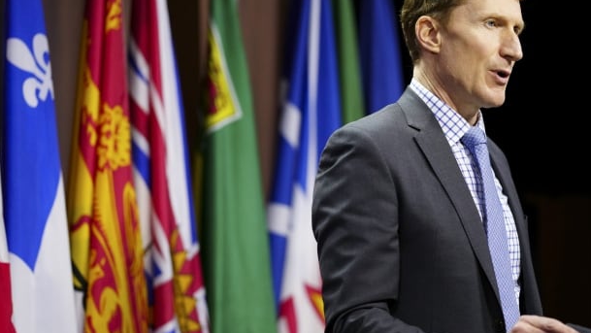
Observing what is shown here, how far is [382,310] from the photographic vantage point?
3667 millimetres

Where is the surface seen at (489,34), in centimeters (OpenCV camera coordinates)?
(40, -27, 415)

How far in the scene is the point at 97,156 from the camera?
21.8ft

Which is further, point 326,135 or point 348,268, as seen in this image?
point 326,135

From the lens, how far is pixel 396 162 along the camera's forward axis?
12.8 feet

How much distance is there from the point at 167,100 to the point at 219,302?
0.77 m

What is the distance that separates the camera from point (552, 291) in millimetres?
11380

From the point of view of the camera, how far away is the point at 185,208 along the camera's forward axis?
7.12 meters

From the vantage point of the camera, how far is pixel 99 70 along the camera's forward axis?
265 inches

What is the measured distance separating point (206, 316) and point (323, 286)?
3.37 metres

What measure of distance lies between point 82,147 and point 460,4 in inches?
104

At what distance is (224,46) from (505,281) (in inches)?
152

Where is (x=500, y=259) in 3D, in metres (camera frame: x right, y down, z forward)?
(0.40, 0.18, 3.98)

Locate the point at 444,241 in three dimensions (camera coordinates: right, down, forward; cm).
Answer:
(28, 14, 379)

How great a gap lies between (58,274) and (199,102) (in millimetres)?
1641

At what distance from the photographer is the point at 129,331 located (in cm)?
661

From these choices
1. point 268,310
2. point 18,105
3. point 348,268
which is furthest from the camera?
point 268,310

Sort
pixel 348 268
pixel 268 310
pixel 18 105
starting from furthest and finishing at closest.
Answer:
pixel 268 310
pixel 18 105
pixel 348 268

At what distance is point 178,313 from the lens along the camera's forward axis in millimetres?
7062

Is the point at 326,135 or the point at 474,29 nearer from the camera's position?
the point at 474,29

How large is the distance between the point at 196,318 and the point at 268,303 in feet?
1.67

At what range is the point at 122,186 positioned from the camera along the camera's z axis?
22.0 feet

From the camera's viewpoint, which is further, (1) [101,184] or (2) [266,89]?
(2) [266,89]
